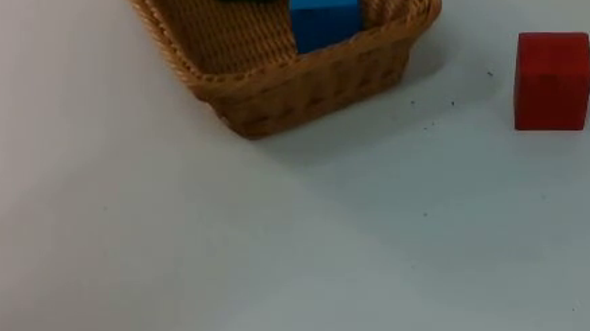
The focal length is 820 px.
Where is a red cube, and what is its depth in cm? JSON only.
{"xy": [554, 61], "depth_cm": 56.1}
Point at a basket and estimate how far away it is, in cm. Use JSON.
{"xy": [231, 51], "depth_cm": 65.3}
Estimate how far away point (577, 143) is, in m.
0.581
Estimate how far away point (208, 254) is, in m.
0.527
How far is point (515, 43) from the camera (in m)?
0.661
